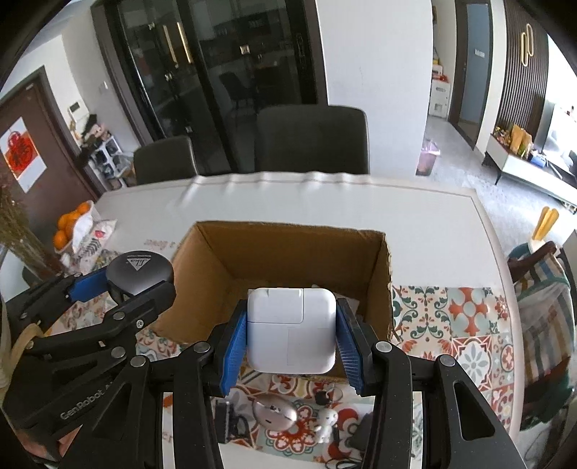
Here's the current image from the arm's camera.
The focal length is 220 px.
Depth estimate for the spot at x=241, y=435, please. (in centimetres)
22.9 cm.
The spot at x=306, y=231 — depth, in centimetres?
24.0 cm.
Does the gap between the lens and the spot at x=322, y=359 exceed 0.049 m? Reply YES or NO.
YES.
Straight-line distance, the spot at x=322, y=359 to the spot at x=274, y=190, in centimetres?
47.6 cm.
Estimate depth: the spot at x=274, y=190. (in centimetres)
52.8 cm.
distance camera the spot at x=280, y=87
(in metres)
1.133 m.
